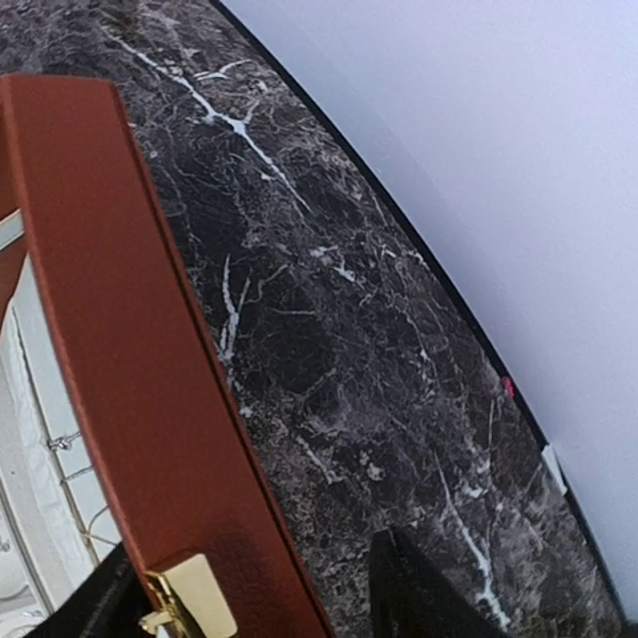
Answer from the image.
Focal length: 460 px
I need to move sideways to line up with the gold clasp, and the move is 1.1 cm left.
